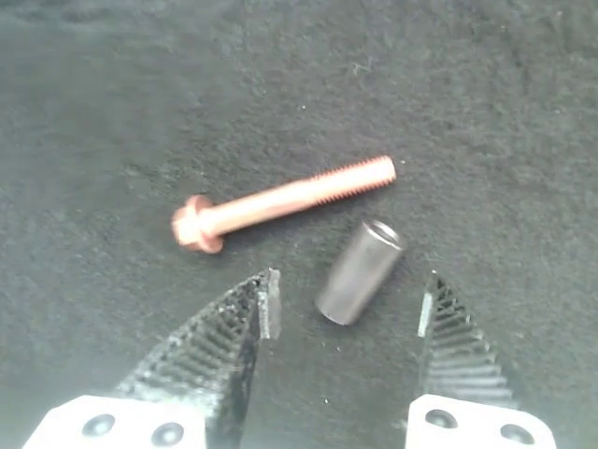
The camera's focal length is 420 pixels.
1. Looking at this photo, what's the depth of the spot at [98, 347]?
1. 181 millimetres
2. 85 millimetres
1
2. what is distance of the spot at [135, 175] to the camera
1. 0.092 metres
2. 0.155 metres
2
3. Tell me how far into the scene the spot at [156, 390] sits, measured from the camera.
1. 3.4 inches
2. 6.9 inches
1
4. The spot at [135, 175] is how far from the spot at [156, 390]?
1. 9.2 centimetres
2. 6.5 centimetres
1
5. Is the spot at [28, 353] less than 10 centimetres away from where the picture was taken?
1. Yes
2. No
2
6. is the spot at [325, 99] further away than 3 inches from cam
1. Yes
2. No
1
